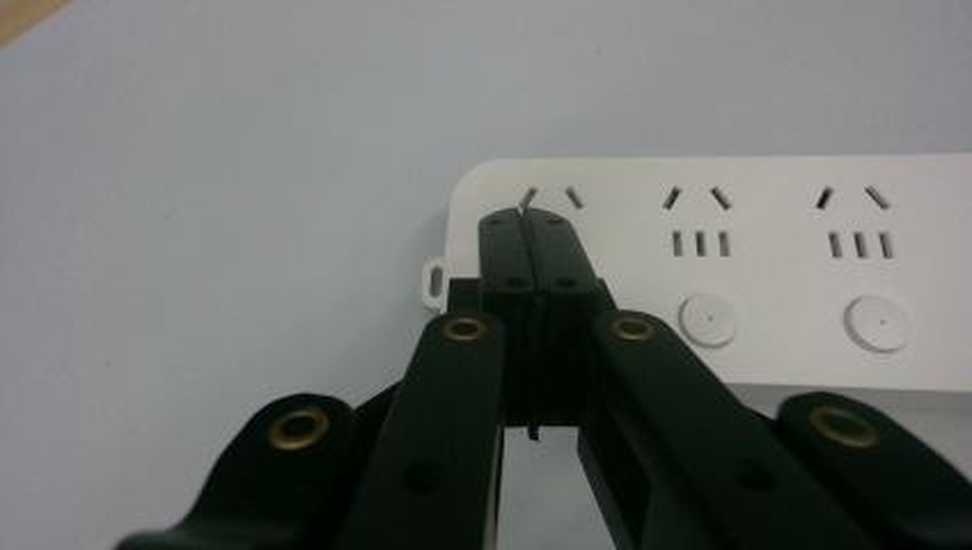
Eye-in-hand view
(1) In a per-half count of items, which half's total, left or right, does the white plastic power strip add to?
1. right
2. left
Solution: 1. right
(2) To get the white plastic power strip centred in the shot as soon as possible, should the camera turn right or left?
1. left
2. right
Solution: 2. right
